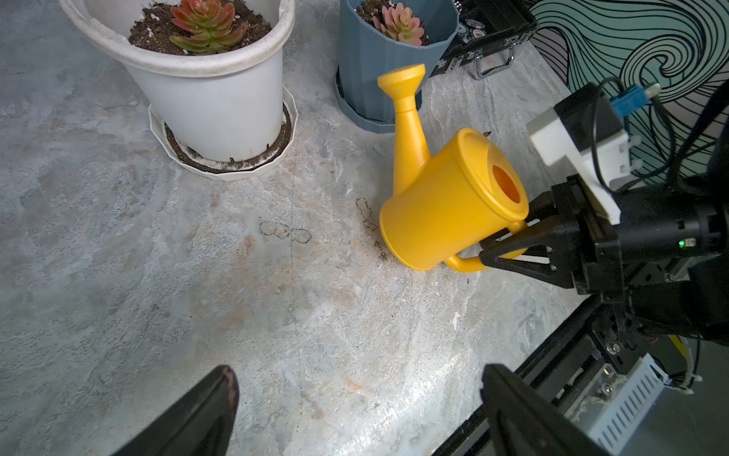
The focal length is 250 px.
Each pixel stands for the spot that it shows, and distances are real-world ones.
Based on this photo, what's the distance between the point at [598, 169] and the point at [118, 53]?

34.4 cm

How much depth separates the point at [598, 169] from the point at [326, 33]?

24.0 cm

Estimate, in the real 3D scene, the distance from the point at [98, 357] to the point at [414, 334].

30.9 cm

what is distance of the point at [414, 334] to the camera

29.9 cm

